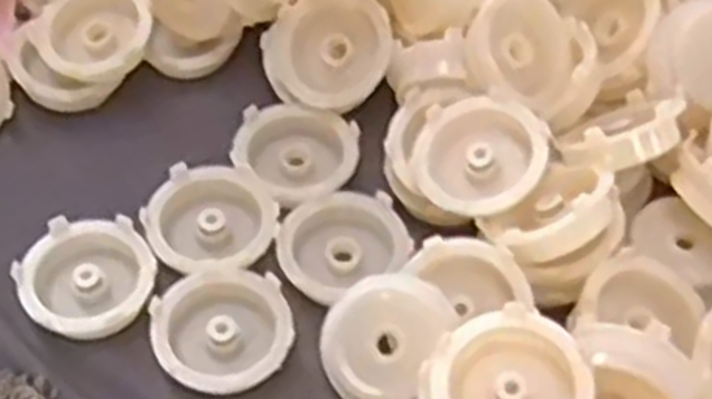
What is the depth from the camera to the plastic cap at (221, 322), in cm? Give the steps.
Edges: (149, 330), (295, 330)
Actual size parallel to the image plane ≈ 5.8 cm
Size in pixels = 295 - 149 = 146 px
Focal length ≈ 1050 px
Depth = focal length · actual size / size in pixels = 1050 · 5.8 / 146 = 41.7 cm
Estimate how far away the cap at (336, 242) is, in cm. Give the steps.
Edges: (282, 273), (397, 213)
Actual size parallel to the image plane ≈ 5.5 cm
Size in pixels = √((397 - 282)² + (273 - 213)²) = 130 px
Depth = focal length · actual size / size in pixels = 1050 · 5.5 / 130 = 44.4 cm
